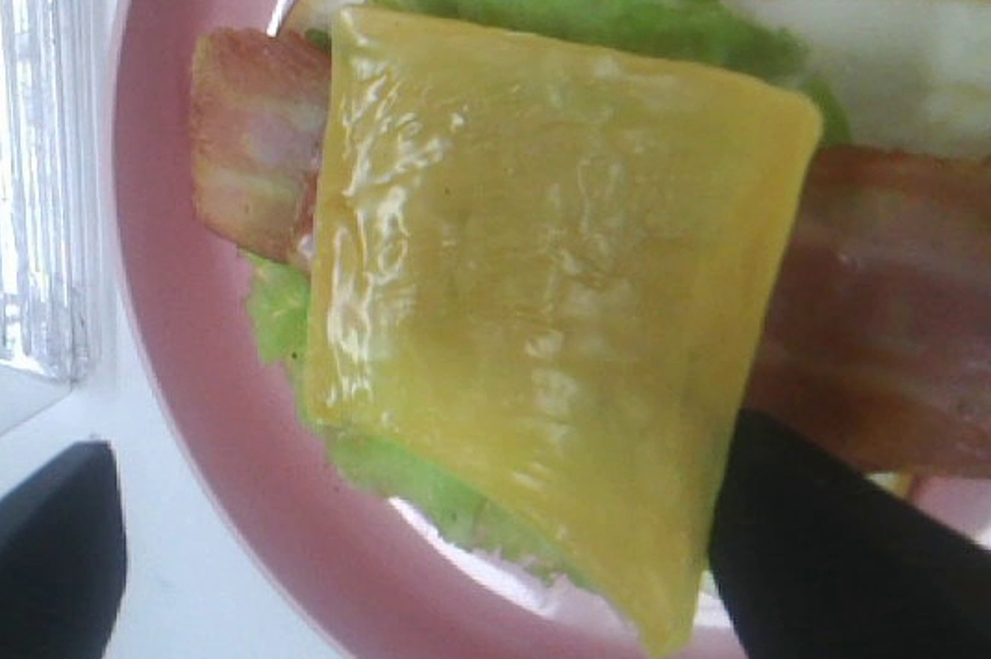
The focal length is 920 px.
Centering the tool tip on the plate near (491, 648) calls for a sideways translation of 21 millimetres to the right.
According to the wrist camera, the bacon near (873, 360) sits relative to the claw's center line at 15 millimetres up.
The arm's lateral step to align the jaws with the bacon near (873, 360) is 63 millimetres to the right.
